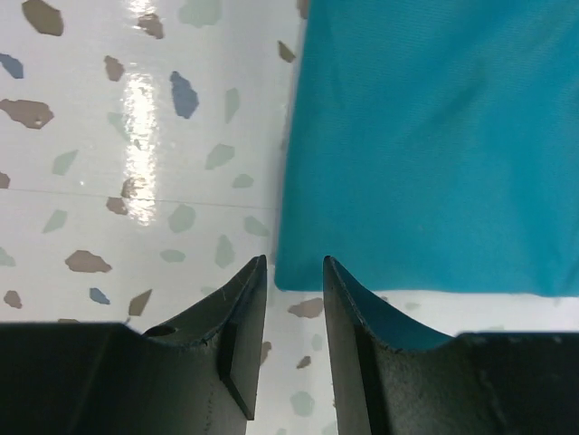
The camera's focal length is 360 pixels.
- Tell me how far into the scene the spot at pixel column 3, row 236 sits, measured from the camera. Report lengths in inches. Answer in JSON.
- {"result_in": 7}
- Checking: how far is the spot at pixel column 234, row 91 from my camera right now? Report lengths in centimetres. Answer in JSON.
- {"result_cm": 16}
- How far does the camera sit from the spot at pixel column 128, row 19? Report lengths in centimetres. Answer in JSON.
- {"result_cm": 15}
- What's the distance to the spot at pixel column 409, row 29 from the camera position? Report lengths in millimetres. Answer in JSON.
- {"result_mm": 154}
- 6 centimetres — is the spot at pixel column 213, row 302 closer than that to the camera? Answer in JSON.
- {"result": false}
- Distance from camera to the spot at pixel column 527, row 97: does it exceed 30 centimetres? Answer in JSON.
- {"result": false}
